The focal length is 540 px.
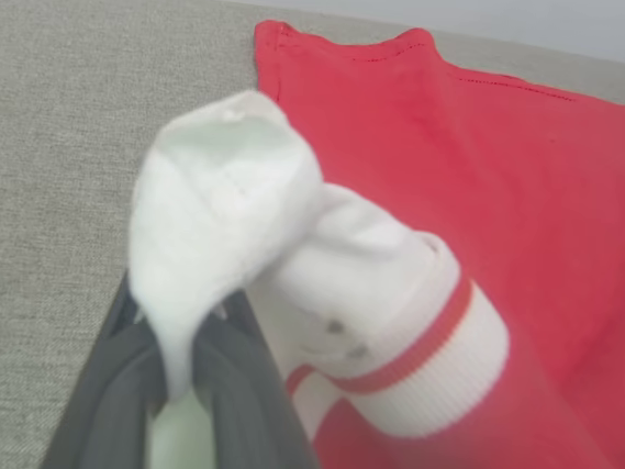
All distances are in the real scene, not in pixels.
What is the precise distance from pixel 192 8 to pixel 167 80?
0.103 metres

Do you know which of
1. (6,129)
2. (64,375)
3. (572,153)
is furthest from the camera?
(572,153)

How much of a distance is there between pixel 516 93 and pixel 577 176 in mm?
78

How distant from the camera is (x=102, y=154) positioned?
22.0cm

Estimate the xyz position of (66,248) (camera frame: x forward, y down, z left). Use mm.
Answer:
(184, 5, 88)

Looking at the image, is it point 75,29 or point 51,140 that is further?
point 75,29

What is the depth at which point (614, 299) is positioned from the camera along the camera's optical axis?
245 mm

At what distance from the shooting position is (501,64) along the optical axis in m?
0.394

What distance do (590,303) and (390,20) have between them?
43.4 centimetres

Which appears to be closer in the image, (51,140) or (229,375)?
(229,375)

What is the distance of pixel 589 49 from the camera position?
2.169 ft

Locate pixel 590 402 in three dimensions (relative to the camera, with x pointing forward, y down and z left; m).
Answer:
(0.208, 0.058, -0.094)

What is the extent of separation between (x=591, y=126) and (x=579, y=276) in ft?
0.460

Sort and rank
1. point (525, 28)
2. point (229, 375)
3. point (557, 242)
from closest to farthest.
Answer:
point (229, 375) → point (557, 242) → point (525, 28)

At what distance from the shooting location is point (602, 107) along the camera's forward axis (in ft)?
1.219

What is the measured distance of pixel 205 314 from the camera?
0.254ft

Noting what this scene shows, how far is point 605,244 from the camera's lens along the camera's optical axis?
26.7cm

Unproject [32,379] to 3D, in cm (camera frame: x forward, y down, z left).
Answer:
(15.2, 4.4, 8.4)

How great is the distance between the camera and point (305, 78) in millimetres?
303

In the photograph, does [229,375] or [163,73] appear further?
[163,73]

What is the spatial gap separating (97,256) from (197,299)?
0.126 metres

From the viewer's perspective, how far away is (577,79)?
1.325ft

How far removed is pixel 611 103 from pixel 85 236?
13.55 inches
